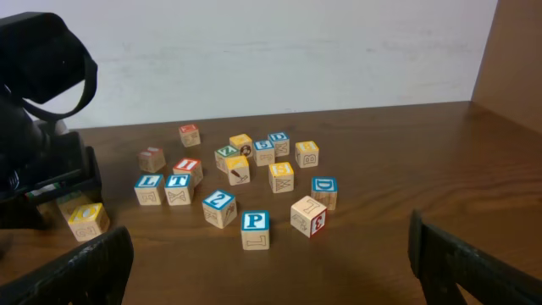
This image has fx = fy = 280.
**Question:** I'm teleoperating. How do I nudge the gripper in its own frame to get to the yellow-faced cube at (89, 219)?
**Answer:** It's 205 mm to the left, 128 mm down and 176 mm forward in the gripper's frame.

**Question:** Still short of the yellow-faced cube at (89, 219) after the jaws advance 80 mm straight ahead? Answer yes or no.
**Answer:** yes

